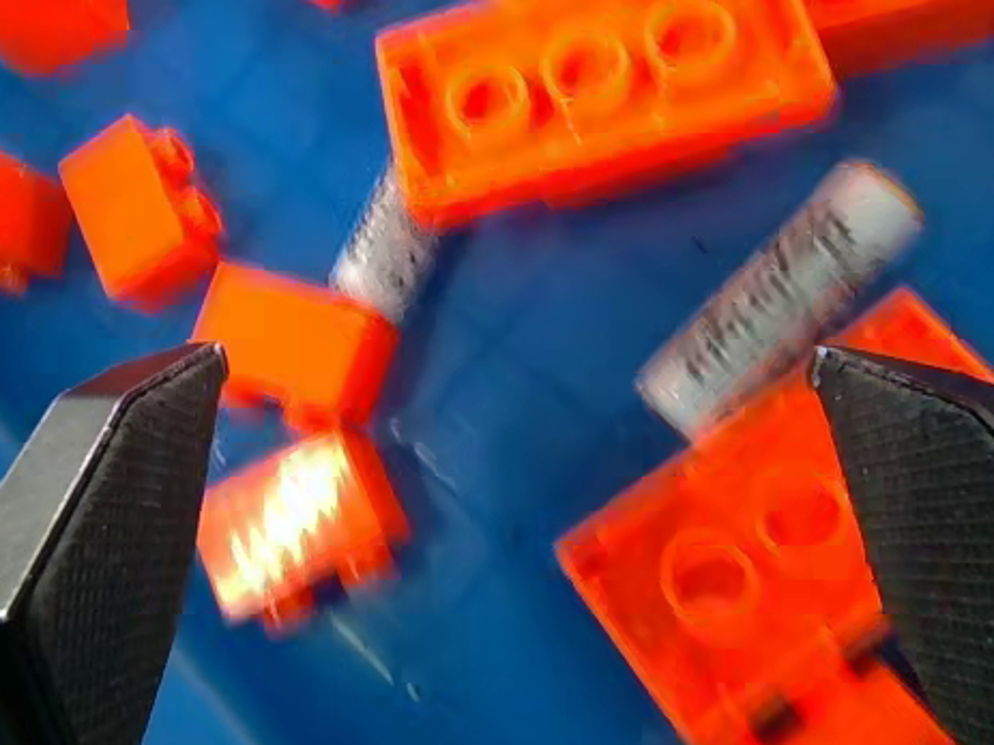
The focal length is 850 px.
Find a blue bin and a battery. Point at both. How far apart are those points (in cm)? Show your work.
Blue bin: at (460, 690), depth ≈ 13.5 cm
Battery: at (857, 220), depth ≈ 12.3 cm
Difference in the image plane ≈ 9.4 cm
Depth difference = 13.5 − 12.3 = 1.2 cm
Distance = √(difference in the image plane² + depth difference²) = √(9.4² + 1.2²) = 9.5 cm
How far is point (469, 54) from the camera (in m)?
0.14
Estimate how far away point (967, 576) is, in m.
0.07
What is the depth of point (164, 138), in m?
0.18
